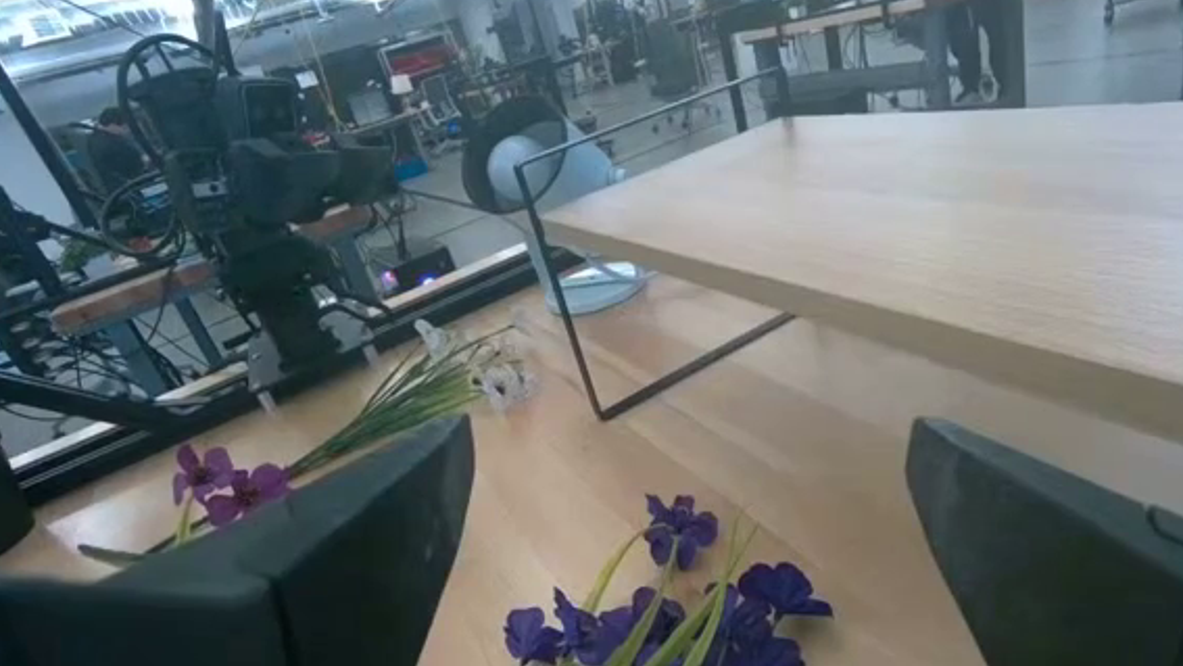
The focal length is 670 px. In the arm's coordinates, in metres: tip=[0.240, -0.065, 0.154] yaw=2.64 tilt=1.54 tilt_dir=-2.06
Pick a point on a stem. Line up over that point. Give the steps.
Stem: pixel (524, 664)
Where the gripper would land: below the picture
Error right in the picture ≈ -0.106 m
Error up in the picture ≈ 0.120 m
Picture right, in the arm's axes = (cos(yaw), sin(yaw)) = (cos(2.64), sin(2.64)) = (-0.877, 0.481)
Picture up, in the arm's axes = (-sin(yaw), cos(yaw)) = (-0.481, -0.877)
Move = error right × picture right + error up × picture up = -0.106 × (-0.877, 0.481) + 0.120 × (-0.481, -0.877) = (0.035, -0.156) m
Goal = tip + move = (0.240, -0.065) + (0.035, -0.156) = (0.275, -0.221) m
Distance to move = √(0.035² + (-0.156)²) = 0.160 m
Already lined up (within 0.02 m)? 0.160 ≥ 0.02, so no
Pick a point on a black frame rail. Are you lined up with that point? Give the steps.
Black frame rail: pixel (608, 414)
Where the gripper would land: below the picture
Error right in the picture ≈ -0.072 m
Error up in the picture ≈ 0.318 m
Picture right, in the arm's axes = (cos(yaw), sin(yaw)) = (cos(2.64), sin(2.64)) = (-0.877, 0.481)
Picture up, in the arm's axes = (-sin(yaw), cos(yaw)) = (-0.481, -0.877)
Move = error right × picture right + error up × picture up = -0.072 × (-0.877, 0.481) + 0.318 × (-0.481, -0.877) = (-0.090, -0.314) m
Goal = tip + move = (0.240, -0.065) + (-0.090, -0.314) = (0.150, -0.379) m
Distance to move = √((-0.090)² + (-0.314)²) = 0.327 m
Lined up (within 0.02 m)? 0.327 ≥ 0.02, so no
